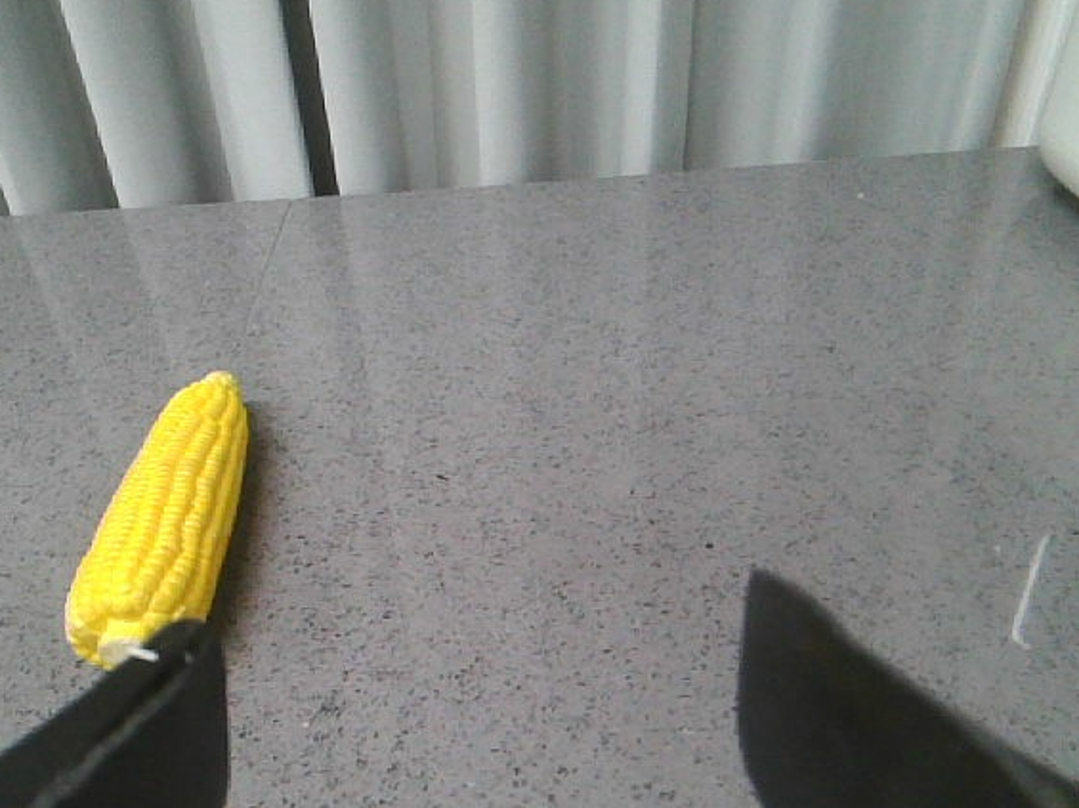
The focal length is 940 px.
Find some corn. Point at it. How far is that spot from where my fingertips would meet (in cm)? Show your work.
Where the fingertips would meet: pixel (494, 681), depth: about 11.7 cm
Corn: pixel (146, 574), depth: about 33.7 cm
Ahead = object depth - fingertip depth = 33.7 - 11.7 = 22.0 cm
Right of the fingertips: about -11.9 cm
Down from the fingertips: about 2.2 cm
Distance = sqrt(ahead^2 + right^2 + down^2) = sqrt(22.0^2 + (-11.9)^2 + 2.2^2) = 25.1 cm
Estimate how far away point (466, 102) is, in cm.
71.1
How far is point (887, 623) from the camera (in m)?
0.357
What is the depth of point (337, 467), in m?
0.456
